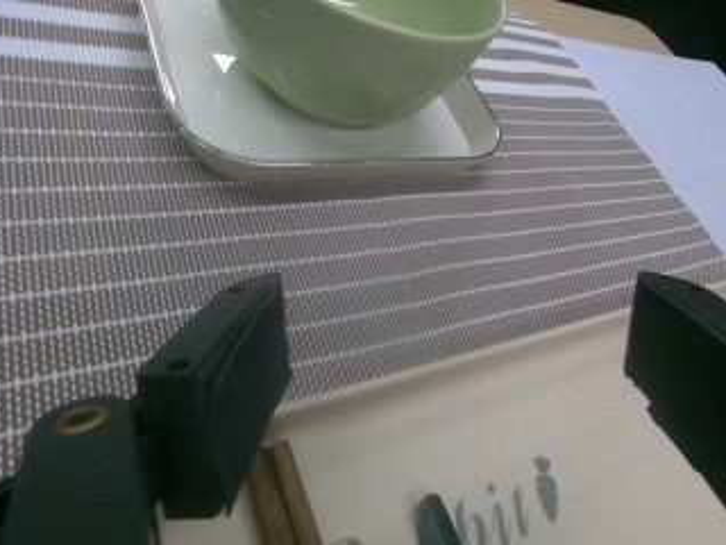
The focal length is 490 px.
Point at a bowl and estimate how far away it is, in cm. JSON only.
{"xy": [355, 60], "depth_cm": 16.9}
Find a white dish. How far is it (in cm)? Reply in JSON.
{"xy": [255, 141], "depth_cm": 20.0}
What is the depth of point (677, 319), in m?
0.084
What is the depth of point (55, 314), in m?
0.136
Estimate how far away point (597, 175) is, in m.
0.295
